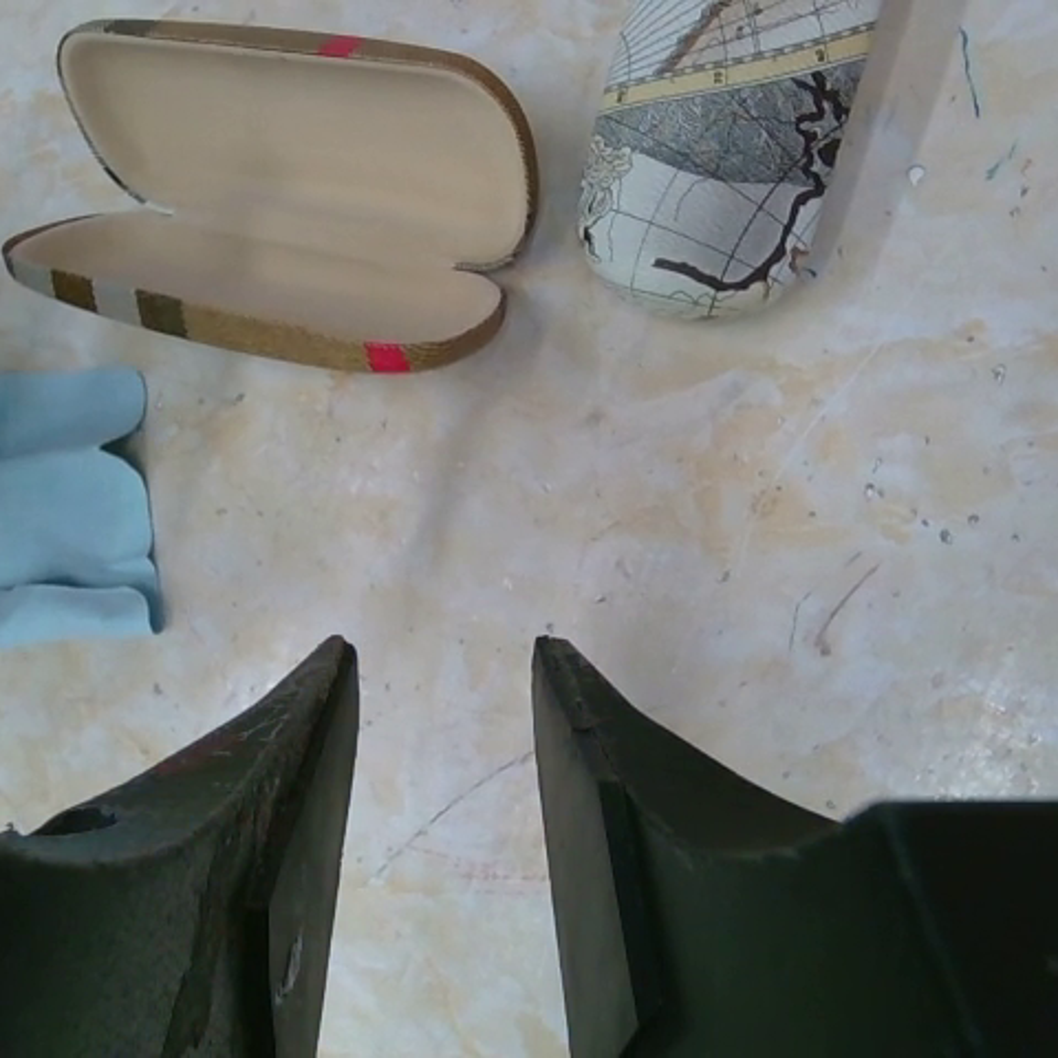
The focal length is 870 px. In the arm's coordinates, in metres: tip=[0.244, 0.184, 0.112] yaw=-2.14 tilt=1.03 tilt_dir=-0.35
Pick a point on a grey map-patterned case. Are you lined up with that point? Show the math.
Grey map-patterned case: pixel (726, 142)
Where the gripper would land if it went straight down: (578, 647)
Error right in the picture ~ 0.047 m
Error up in the picture ~ 0.119 m
Picture right, in the arm's axes = (cos(yaw), sin(yaw)) = (cos(-2.14), sin(-2.14)) = (-0.539, -0.842)
Picture up, in the arm's axes = (-sin(yaw), cos(yaw)) = (0.842, -0.539)
Move = error right * picture right + error up * picture up = 0.047 * (-0.539, -0.842) + 0.119 * (0.842, -0.539) = (0.075, -0.104) m
Goal = tip + move = (0.244, 0.184) + (0.075, -0.104) = (0.319, 0.080) m
Distance to move = sqrt(0.075**2 + (-0.104)**2) = 0.128 m
Lined up (within 0.02 m)? 0.128 >= 0.02, so no
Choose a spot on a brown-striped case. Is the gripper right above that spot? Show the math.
Brown-striped case: pixel (296, 197)
Where the gripper would land if it went straight down: (578, 647)
Error right in the picture ~ -0.090 m
Error up in the picture ~ 0.146 m
Picture right, in the arm's axes = (cos(yaw), sin(yaw)) = (cos(-2.14), sin(-2.14)) = (-0.539, -0.842)
Picture up, in the arm's axes = (-sin(yaw), cos(yaw)) = (0.842, -0.539)
Move = error right * picture right + error up * picture up = -0.090 * (-0.539, -0.842) + 0.146 * (0.842, -0.539) = (0.171, -0.003) m
Goal = tip + move = (0.244, 0.184) + (0.171, -0.003) = (0.415, 0.181) m
Distance to move = sqrt(0.171**2 + (-0.003)**2) = 0.171 m
Lined up (within 0.02 m)? 0.171 >= 0.02, so no
